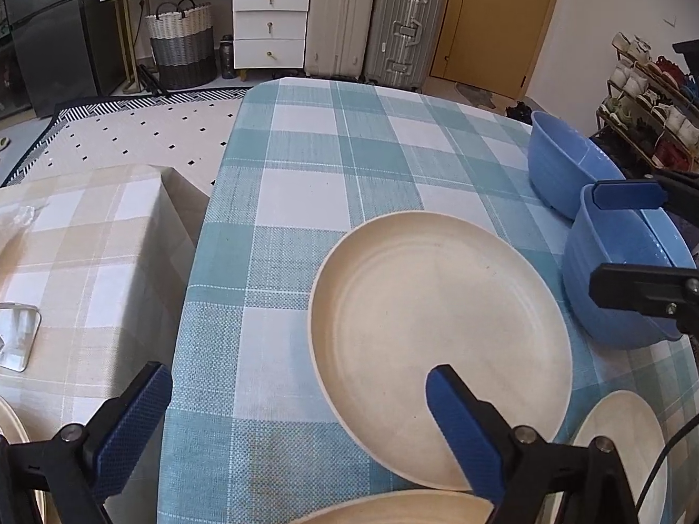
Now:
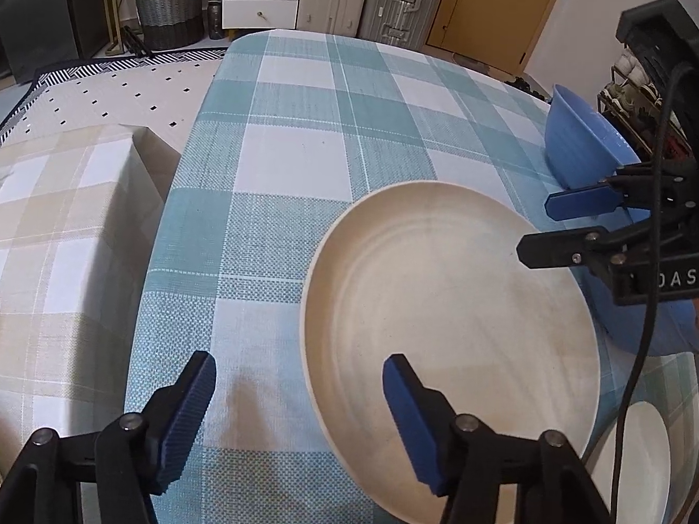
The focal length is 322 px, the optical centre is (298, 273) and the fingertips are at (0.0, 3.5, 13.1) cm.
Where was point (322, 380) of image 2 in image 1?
[326, 366]
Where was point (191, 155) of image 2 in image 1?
[219, 195]
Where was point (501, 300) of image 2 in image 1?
[481, 308]
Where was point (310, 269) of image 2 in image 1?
[314, 281]
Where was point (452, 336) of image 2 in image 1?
[437, 337]
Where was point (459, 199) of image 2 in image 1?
[443, 225]
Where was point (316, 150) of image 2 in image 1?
[321, 190]
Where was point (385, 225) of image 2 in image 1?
[376, 248]
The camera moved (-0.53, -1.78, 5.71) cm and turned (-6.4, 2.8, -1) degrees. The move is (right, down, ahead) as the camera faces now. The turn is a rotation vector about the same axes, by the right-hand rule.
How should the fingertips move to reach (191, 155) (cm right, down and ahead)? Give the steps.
Match in image 1: (219, 195)
Lens distortion: too large to triangulate
Depth ≈ 25.3 cm
Right of the camera ≈ -9.3 cm
Down from the camera ≈ -10.2 cm
From the fingertips = (right, down, depth) − fingertips = (-9.3, -10.2, 25.3) − (0.0, 3.5, 13.1) = (-9.3, -13.7, 12.2) cm
Between the fingers? no
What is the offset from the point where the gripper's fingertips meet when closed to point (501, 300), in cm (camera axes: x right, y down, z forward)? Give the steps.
Match in image 1: (481, 308)
Lens distortion: too large to triangulate
Depth ≈ 21.4 cm
Right of the camera ≈ 15.7 cm
Down from the camera ≈ 2.1 cm
From the fingertips = (right, down, depth) − fingertips = (15.7, 2.1, 21.4) − (0.0, 3.5, 13.1) = (15.7, -1.4, 8.3) cm
Between the fingers? no
